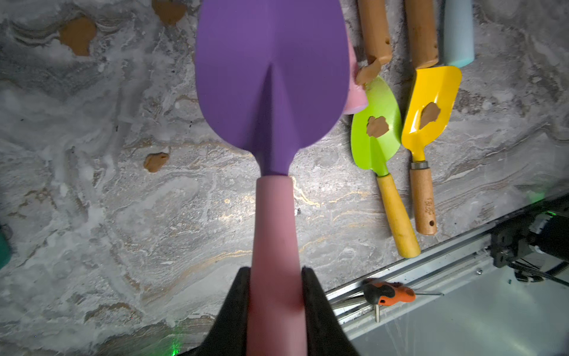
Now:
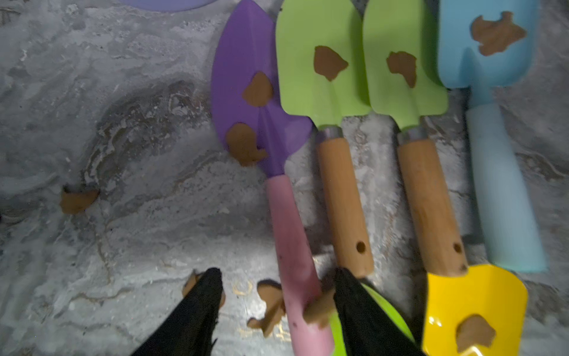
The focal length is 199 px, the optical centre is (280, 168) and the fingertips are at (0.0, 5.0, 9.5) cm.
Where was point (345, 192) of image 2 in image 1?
[379, 7]
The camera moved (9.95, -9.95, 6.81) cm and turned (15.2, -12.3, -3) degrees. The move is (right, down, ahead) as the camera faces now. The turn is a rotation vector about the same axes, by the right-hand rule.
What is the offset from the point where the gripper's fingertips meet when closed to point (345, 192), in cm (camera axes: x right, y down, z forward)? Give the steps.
In image 1: (379, 7)
Lens distortion: small, but non-square pixels can throw off triangulation
Depth by eye ~ 12.5 cm
Right of the camera = (x - centre x) * depth / focal length = (345 - 280) * 12.5 / 199 = 4.1 cm
Down from the camera = (y - centre y) * depth / focal length = (192 - 168) * 12.5 / 199 = 1.5 cm
From the fingertips = (right, down, depth) - fingertips = (4.1, 1.5, 12.5) - (0.0, 5.0, 9.5) = (4.1, -3.5, 3.0) cm
Is that point where the fingertips would close? no
